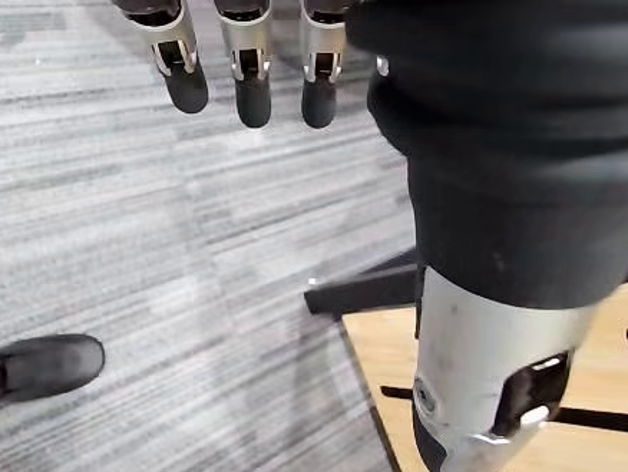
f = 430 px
### From where this photo was taken, how far away is the point at (108,388)? Don't use digits.
fifty-seven centimetres

### How far are the point at (125,349) and the point at (240,408) from each other? Don't use digits.
nineteen centimetres

### Estimate the distance that separates the point at (108,388) and the point at (303,203). Don't use digits.
forty-one centimetres

### Can you estimate how far the point at (98,349) is from the point at (43,109)? Don't use digits.
thirty-four centimetres

### Work out how far the point at (240,408) is from the camera's viewpoint. Don't use digits.
sixty-three centimetres

